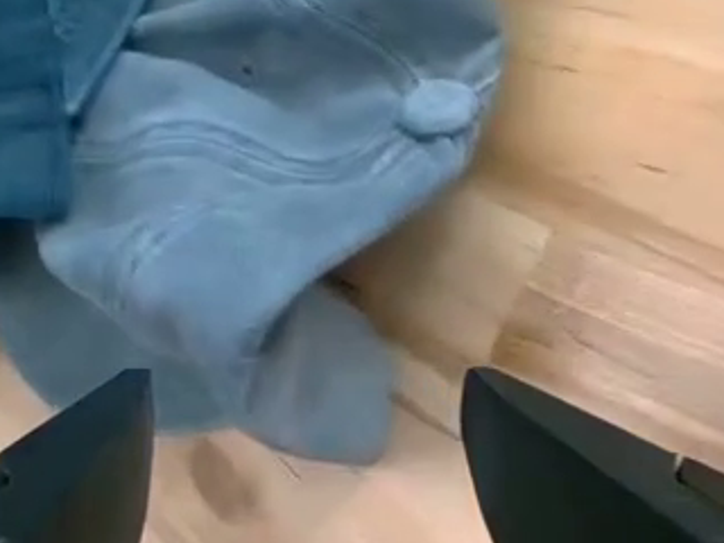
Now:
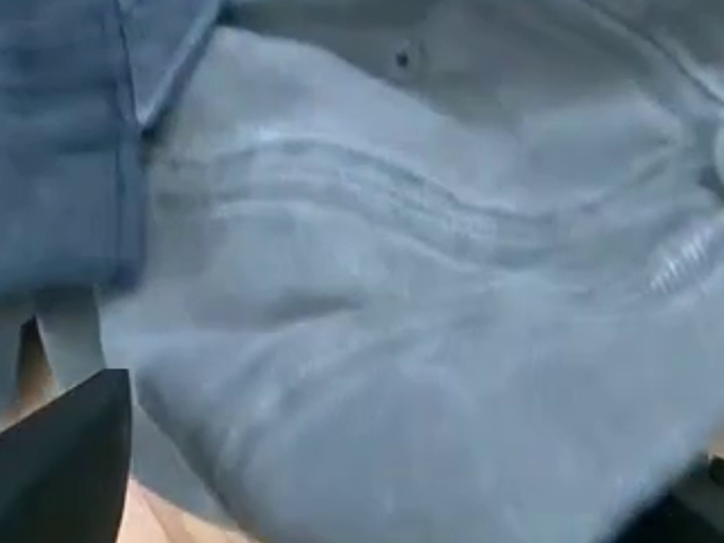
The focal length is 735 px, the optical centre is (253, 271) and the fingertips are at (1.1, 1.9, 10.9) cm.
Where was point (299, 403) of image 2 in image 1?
[164, 236]
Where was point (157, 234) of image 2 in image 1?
[79, 187]
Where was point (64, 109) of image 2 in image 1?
[16, 101]
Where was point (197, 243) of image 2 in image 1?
[107, 192]
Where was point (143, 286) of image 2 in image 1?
[70, 218]
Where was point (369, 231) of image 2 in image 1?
[221, 172]
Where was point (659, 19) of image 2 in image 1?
[389, 38]
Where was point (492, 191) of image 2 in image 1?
[300, 148]
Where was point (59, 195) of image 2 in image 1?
[13, 158]
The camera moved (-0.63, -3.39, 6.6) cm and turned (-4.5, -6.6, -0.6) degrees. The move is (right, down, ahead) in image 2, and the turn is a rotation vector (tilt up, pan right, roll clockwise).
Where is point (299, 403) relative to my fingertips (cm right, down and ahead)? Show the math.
Same point in image 1: (164, 236)
Lens distortion: small
With the camera's turn undone = (164, 236) rotated by (4.5, 6.6, 0.6) degrees = (249, 178)
Disparity in y = 178 - 403 = -225 px
Pixels from centre = 178 - 271 = -93 px
Depth = (focal length * move down - pixels from centre * move ahead) / disparity = (735 * (-3.39) - (-93) * 6.6) / (-225) = (-2491.65 - (-613.8)) / (-225) = -1877.85 / (-225) = 8.3 cm
Right of the camera = (x - centre x) * depth / focal length = (299 - 253) * 8.3 / 735 = 0.5 cm
Down from the camera = (y - centre y) * depth / focal length = (403 - 271) * 8.3 / 735 = 1.5 cm
From the fingertips = (right, down, depth) - fingertips = (0.5, 1.5, 8.3) - (1.1, 1.9, 10.9) = (-0.6, -0.4, -2.6) cm
Would the fingertips close on that exact spot? maybe
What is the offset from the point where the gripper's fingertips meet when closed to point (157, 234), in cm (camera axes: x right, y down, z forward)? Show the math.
Same point in image 1: (79, 187)
Lens distortion: small
With the camera's turn undone = (79, 187) rotated by (4.5, 6.6, 0.6) degrees = (166, 129)
Disparity in y = 129 - 234 = -105 px
Pixels from centre = 129 - 271 = -142 px
Depth = (focal length * move down - pixels from centre * move ahead) / disparity = (735 * (-3.39) - (-142) * 6.6) / (-105) = (-2491.65 - (-937.2)) / (-105) = -1554.45 / (-105) = 14.8 cm
Right of the camera = (x - centre x) * depth / focal length = (157 - 253) * 14.8 / 735 = -1.9 cm
Down from the camera = (y - centre y) * depth / focal length = (234 - 271) * 14.8 / 735 = -0.7 cm
From the fingertips = (right, down, depth) - fingertips = (-1.9, -0.7, 14.8) - (1.1, 1.9, 10.9) = (-3.0, -2.6, 3.9) cm
Would the fingertips close on that exact spot? no
